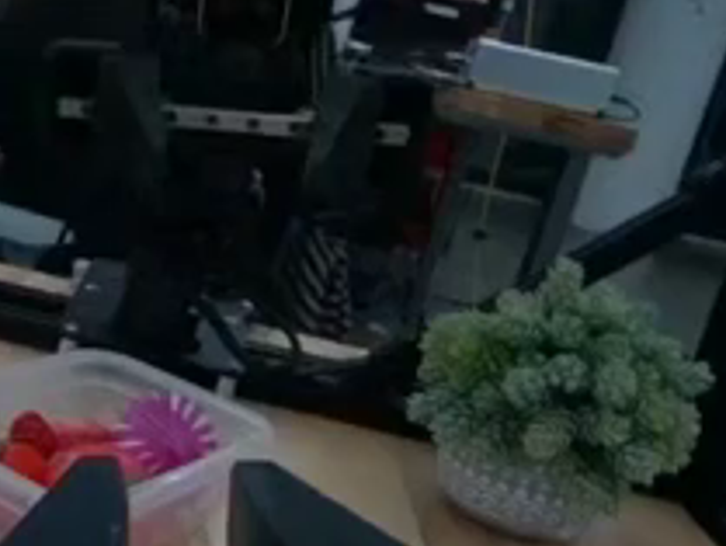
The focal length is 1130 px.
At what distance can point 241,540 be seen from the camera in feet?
0.323

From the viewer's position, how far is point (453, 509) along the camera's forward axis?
2.275ft

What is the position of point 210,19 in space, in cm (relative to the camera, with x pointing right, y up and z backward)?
(-7.6, 12.5, -55.8)

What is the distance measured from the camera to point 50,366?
0.573 m

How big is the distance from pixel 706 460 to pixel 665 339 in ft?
0.580

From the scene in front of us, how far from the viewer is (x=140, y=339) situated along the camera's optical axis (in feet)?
2.449

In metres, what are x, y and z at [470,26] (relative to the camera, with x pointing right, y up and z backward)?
(0.315, 0.789, -3.846)

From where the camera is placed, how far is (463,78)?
9.289 feet

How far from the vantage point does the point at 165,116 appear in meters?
0.557

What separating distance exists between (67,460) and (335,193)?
7.15 inches

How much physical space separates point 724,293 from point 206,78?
39.5 cm

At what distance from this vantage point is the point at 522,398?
0.612m

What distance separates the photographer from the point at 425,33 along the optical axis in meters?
3.626

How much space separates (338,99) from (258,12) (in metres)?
0.059

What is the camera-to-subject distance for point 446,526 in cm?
66.1

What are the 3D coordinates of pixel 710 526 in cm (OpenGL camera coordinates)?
(21.3, -16.3, -78.6)
